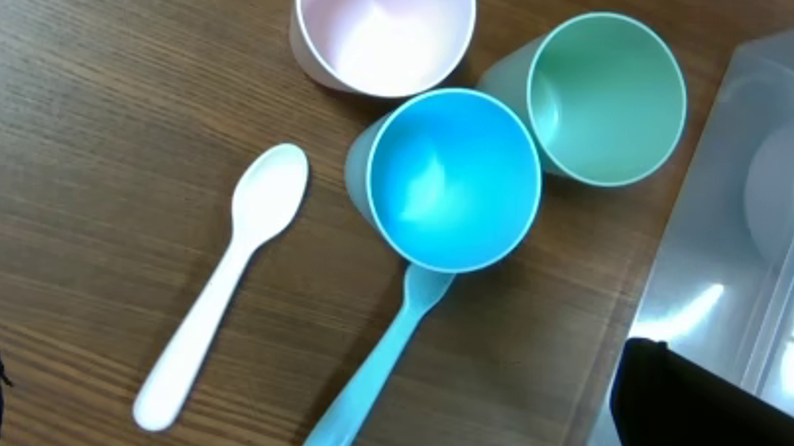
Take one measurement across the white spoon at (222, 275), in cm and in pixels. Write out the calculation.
Actual span ≈ 16.0 cm
Edge pixels: (140, 425), (295, 146)
Apparent span = sqrt((295 - 140)^2 + (425 - 146)^2) = 319 px
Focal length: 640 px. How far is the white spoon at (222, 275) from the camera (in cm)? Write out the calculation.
Distance = focal length * actual span / apparent span = 640 * 16.0 / 319 = 32.1 cm
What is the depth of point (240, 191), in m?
0.325
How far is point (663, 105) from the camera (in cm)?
29.1
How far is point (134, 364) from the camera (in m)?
0.321
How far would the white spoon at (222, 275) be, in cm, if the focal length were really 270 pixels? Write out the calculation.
Distance = focal length * actual span / apparent span = 270 * 16.0 / 319 = 13.5 cm
